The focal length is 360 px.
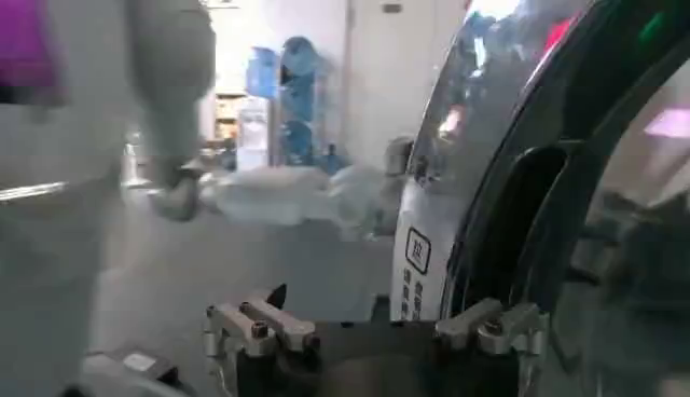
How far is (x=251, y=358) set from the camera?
0.432 feet

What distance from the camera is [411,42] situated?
3.222m

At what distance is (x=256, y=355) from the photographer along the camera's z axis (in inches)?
5.17

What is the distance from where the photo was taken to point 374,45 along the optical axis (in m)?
3.267
